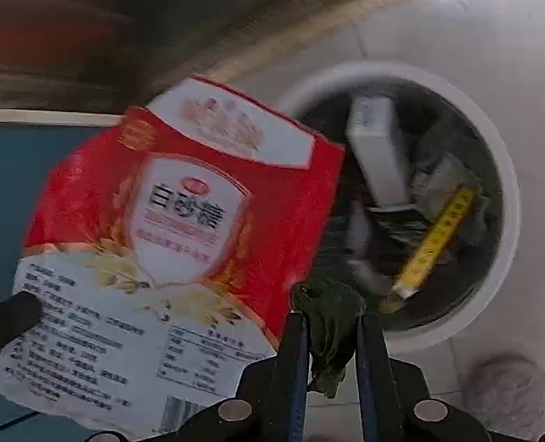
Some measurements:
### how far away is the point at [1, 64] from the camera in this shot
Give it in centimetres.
53.4 cm

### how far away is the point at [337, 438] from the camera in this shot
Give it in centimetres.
66.8 cm

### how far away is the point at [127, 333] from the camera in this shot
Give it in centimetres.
19.6 cm

